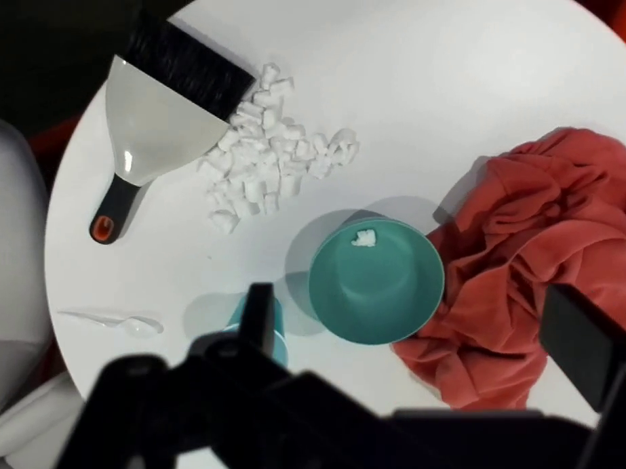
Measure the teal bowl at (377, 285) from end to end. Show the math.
Actual size ≈ 17.3 cm
Edges: (308, 281), (443, 281)
Apparent size = 443 - 308 = 135 px
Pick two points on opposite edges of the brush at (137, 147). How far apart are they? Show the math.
Actual size ≈ 28.9 cm
Edges: (89, 233), (199, 41)
Apparent size = √((199 - 89)² + (233 - 41)²) = 221 px
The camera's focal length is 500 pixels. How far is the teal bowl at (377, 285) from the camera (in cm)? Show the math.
Depth = focal length · actual size / apparent size = 500 · 17.3 / 135 = 64.1 cm
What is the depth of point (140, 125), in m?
0.604
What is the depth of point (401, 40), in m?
0.587
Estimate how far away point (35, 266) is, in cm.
97.6
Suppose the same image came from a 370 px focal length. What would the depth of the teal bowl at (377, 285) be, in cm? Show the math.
Depth = focal length · actual size / apparent size = 370 · 17.3 / 135 = 47.4 cm
